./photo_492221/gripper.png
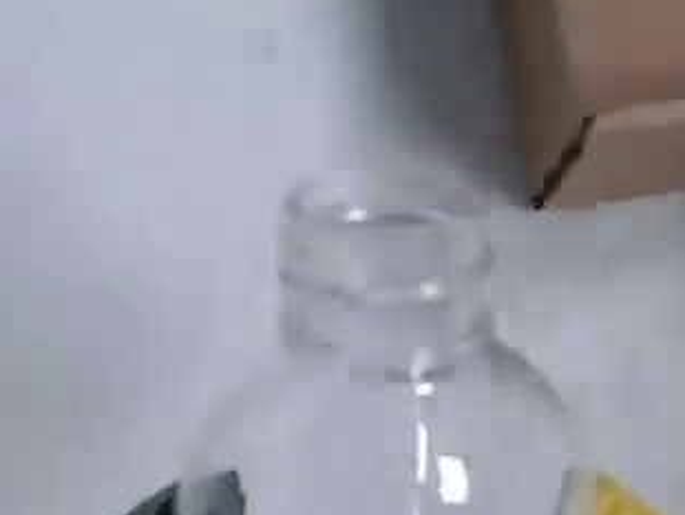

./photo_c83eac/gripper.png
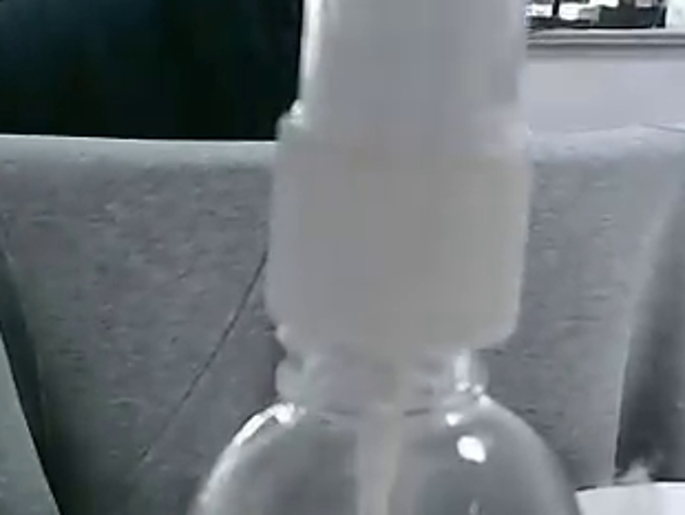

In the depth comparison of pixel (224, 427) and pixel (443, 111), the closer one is pixel (443, 111).
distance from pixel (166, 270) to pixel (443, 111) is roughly 41.0 cm
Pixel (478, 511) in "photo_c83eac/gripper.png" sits 8.9 cm from the camera.
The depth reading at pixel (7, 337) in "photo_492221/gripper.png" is 22.6 cm.
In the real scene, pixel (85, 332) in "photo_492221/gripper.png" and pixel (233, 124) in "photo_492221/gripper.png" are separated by 5.9 cm, point to point.
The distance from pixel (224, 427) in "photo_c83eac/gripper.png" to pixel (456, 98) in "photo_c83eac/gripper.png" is 43.4 cm.
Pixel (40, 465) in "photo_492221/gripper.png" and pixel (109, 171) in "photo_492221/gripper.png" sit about 6.9 cm from each other.
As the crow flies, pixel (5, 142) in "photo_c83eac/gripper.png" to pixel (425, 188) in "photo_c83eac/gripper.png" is 42.7 cm.
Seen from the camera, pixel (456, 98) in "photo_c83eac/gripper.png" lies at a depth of 8.0 cm.
